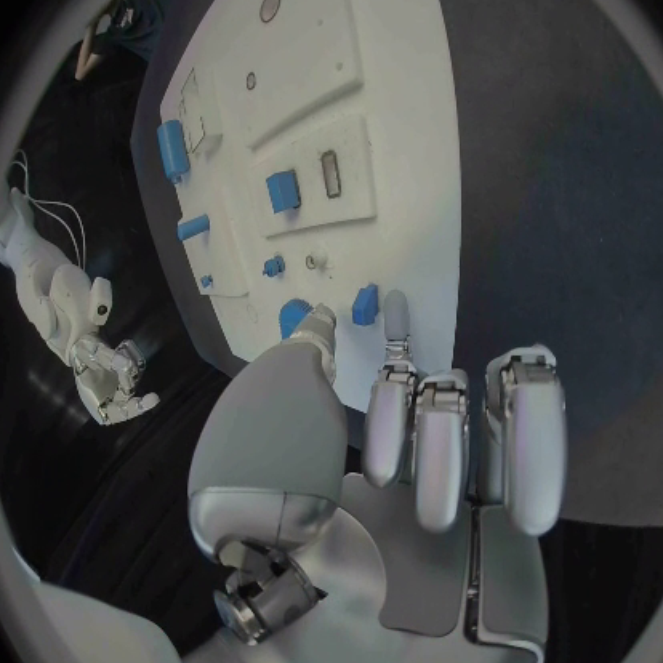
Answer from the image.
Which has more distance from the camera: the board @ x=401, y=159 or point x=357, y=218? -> Point x=357, y=218.
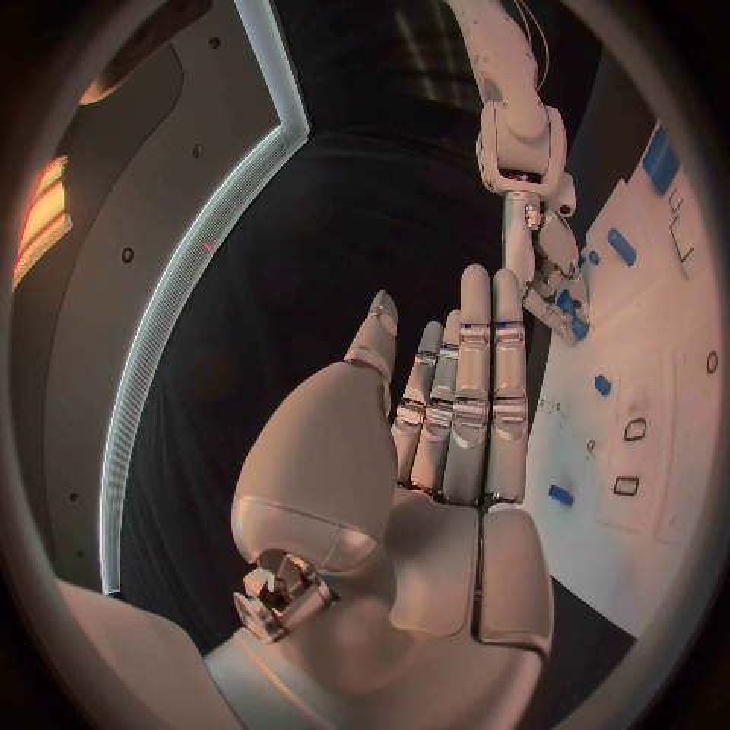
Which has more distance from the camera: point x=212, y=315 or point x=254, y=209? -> Point x=254, y=209.
